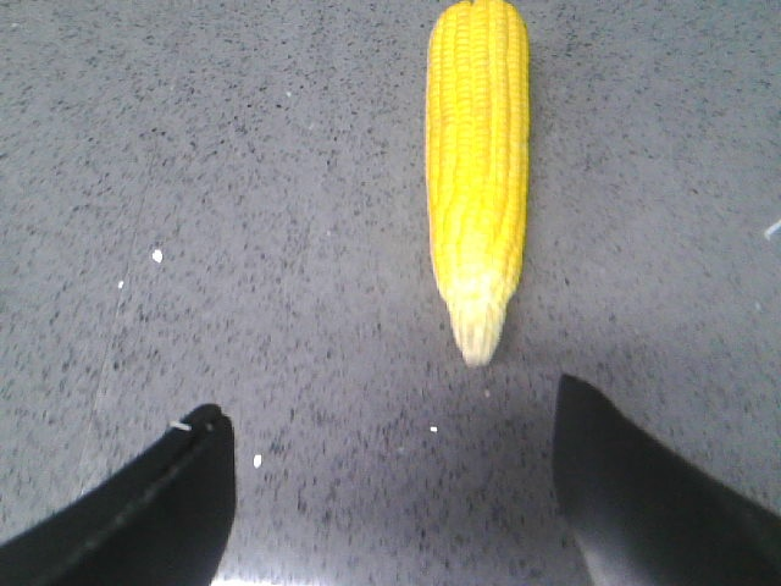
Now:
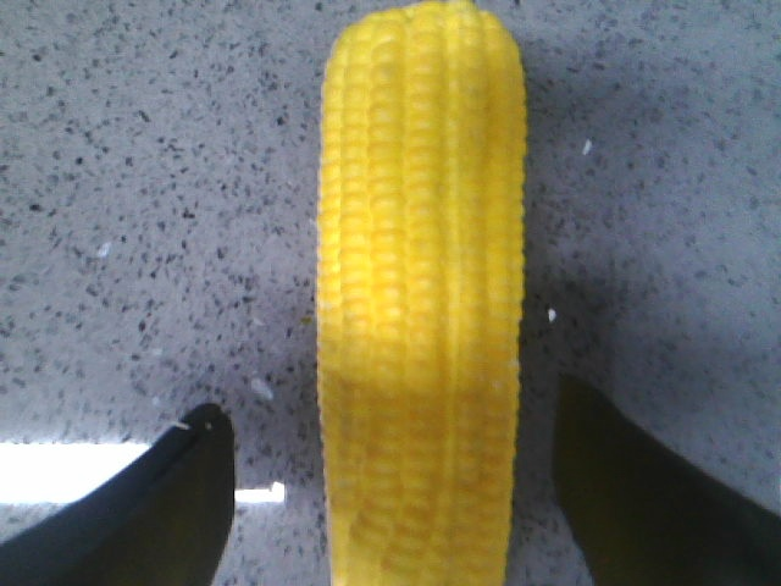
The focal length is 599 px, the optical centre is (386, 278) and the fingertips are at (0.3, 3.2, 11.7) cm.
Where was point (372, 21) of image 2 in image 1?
[455, 5]
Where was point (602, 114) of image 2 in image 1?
[571, 76]
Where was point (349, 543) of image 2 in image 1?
[443, 220]
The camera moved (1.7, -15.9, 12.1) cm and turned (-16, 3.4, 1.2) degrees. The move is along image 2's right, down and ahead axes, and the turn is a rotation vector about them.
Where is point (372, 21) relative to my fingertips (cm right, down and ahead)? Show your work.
Match in image 1: (455, 5)
Lens distortion: small
Without the rotation = (455, 5) rotated by (16, -3.4, -1.2) degrees = (420, -233)
Disparity in y = -233 − 21 = -254 px
Pixels from centre = -233 − 278 = -511 px
Depth = (focal length × move down − pixels from centre × move ahead) / disparity = (599 × (-15.9) − (-511) × 12.1) / (-254) = (-9524.1 − (-6183.1)) / (-254) = -3341 / (-254) = 13.2 cm
Right of the camera = (x − centre x) × depth / focal length = (372 − 386) × 13.2 / 599 = -0.3 cm
Down from the camera = (y − centre y) × depth / focal length = (21 − 278) × 13.2 / 599 = -5.7 cm
From the fingertips = (right, down, depth) − fingertips = (-0.3, -5.7, 13.2) − (0.3, 3.2, 11.7) = (-0.6, -8.9, 1.5) cm
Between the fingers? no
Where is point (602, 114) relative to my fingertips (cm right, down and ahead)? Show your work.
Match in image 1: (571, 76)
Lens distortion: small
Without the rotation = (571, 76) rotated by (16, -3.4, -1.2) degrees = (550, -134)
Disparity in y = -134 − 114 = -248 px
Pixels from centre = -134 − 278 = -412 px
Depth = (focal length × move down − pixels from centre × move ahead) / disparity = (599 × (-15.9) − (-412) × 12.1) / (-248) = (-9524.1 − (-4985.2)) / (-248) = -4538.9 / (-248) = 18.3 cm
Right of the camera = (x − centre x) × depth / focal length = (602 − 386) × 18.3 / 599 = 6.6 cm
Down from the camera = (y − centre y) × depth / focal length = (114 − 278) × 18.3 / 599 = -5.0 cm
From the fingertips = (right, down, depth) − fingertips = (6.6, -5.0, 18.3) − (0.3, 3.2, 11.7) = (6.3, -8.2, 6.6) cm
Between the fingers? no
